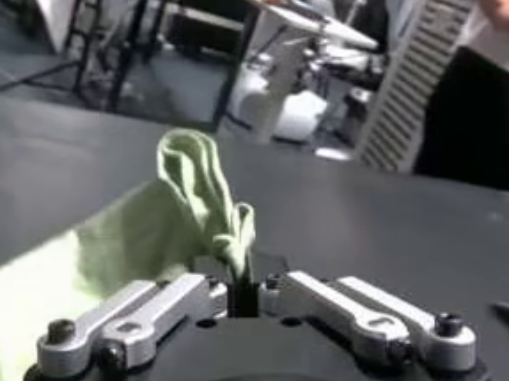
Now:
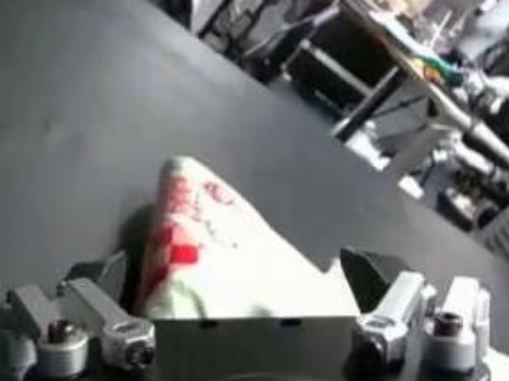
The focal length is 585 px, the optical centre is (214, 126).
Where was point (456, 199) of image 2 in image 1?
[360, 95]
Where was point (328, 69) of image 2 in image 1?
[204, 23]
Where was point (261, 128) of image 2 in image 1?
out of view
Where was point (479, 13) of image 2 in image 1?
out of view
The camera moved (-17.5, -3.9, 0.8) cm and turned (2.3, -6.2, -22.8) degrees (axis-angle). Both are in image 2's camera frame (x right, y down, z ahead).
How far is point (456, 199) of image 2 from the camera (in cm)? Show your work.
Same point in image 1: (360, 95)
Lens distortion: small
Corrected for the turn = (360, 95) rotated by (-2.3, 6.2, 22.8) degrees = (424, 191)
Shift in x = 424 - 456 = -32 px
Pixels from centre = 424 - 214 = 210 px
Depth = (focal length · move right - pixels from centre · move ahead) / shift = (585 · (-17.5) - 210 · 0.8) / (-32) = (-10237.5 - 168) / (-32) = -10405.5 / (-32) = 325.2 cm
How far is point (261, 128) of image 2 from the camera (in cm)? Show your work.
Same point in image 1: out of view, so can't triangulate
Depth ≈ 49.3 cm
